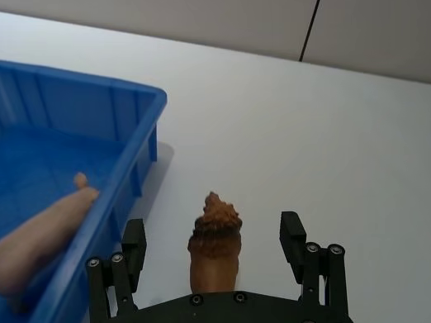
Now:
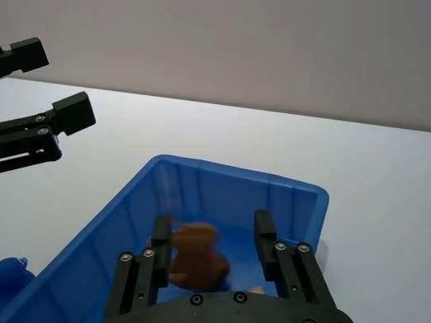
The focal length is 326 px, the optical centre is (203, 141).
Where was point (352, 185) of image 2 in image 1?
[205, 99]
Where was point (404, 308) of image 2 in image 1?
[230, 191]
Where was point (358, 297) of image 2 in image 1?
[195, 188]
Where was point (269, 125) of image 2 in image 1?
[134, 46]
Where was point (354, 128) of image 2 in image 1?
[214, 51]
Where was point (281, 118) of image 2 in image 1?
[147, 41]
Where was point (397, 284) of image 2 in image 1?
[229, 174]
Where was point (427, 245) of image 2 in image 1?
[257, 143]
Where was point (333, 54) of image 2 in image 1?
out of view
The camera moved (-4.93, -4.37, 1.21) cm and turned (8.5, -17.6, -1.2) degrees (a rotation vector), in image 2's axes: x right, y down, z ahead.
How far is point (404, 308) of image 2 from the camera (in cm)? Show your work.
In image 1: (230, 191)
Lens distortion: small
Corrected for the turn = (230, 191) rotated by (-8.5, 17.6, 1.2) degrees = (338, 250)
Disparity in x = 338 - 404 = -66 px
Pixels from centre = 338 - 203 = 135 px
Depth = (focal length * move right - pixels from centre * move ahead) / disparity = (326 * (-4.93) - 135 * 1.21) / (-66) = (-1607.18 - 163.35) / (-66) = -1770.53 / (-66) = 26.8 cm
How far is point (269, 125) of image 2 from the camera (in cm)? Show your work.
In image 1: (134, 46)
Lens distortion: small
Corrected for the turn = (134, 46) rotated by (-8.5, 17.6, 1.2) degrees = (237, 98)
Disparity in x = 237 - 269 = -32 px
Pixels from centre = 237 - 203 = 34 px
Depth = (focal length * move right - pixels from centre * move ahead) / disparity = (326 * (-4.93) - 34 * 1.21) / (-32) = (-1607.18 - 41.14) / (-32) = -1648.32 / (-32) = 51.5 cm
